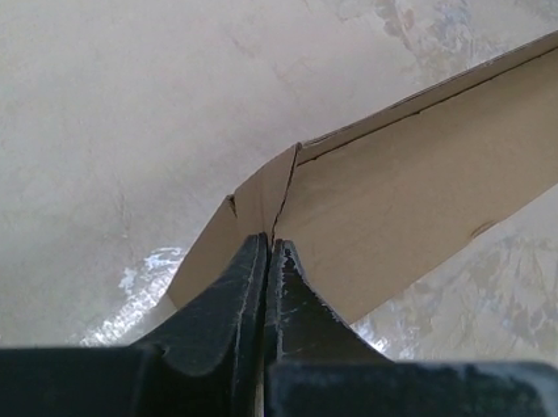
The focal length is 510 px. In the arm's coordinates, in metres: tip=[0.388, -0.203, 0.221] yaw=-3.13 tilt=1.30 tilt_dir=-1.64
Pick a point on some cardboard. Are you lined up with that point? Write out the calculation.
Cardboard: at (382, 198)
Going straight down, the gripper lands at: (183, 336)
Offset right in the image ≈ 0.057 m
Offset up in the image ≈ 0.037 m
Image right, in the arm's axes = (cos(yaw), sin(yaw)) = (cos(-3.13), sin(-3.13)) = (-1.000, -0.012)
Image up, in the arm's axes = (-sin(yaw), cos(yaw)) = (0.012, -1.000)
Move = offset right × image right + offset up × image up = 0.057 × (-1.000, -0.012) + 0.037 × (0.012, -1.000) = (-0.057, -0.038) m
New position = tip + move = (0.388, -0.203) + (-0.057, -0.038) = (0.331, -0.241) m
Length of the move = √((-0.057)² + (-0.038)²) = 0.069 m
Lined up (within 0.02 m)? 0.069 ≥ 0.02, so no
